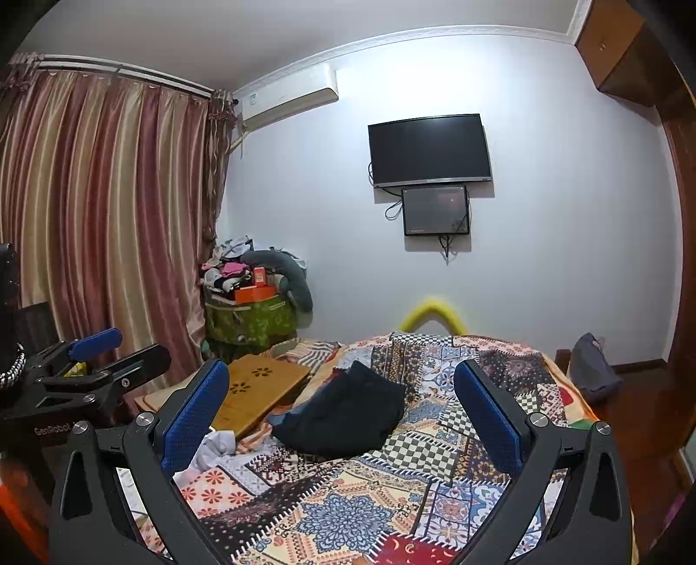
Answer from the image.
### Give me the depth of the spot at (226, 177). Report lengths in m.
It's 2.14 m away.

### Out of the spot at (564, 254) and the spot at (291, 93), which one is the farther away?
Probably the spot at (291, 93).

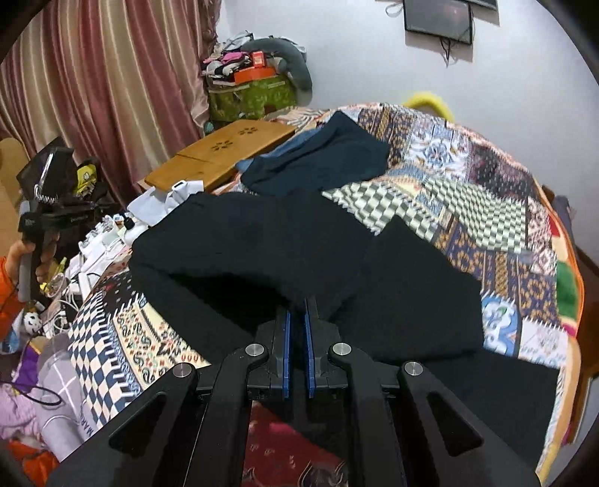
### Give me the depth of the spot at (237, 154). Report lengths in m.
It's 0.67 m away.

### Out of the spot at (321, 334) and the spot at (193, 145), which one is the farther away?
Probably the spot at (193, 145).

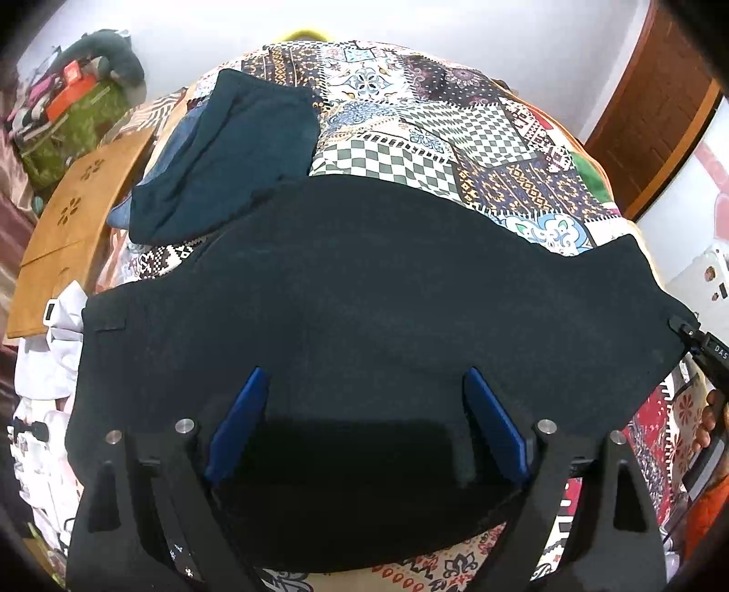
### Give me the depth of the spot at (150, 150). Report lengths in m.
It's 0.43 m away.

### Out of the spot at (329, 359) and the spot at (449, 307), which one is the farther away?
Probably the spot at (449, 307).

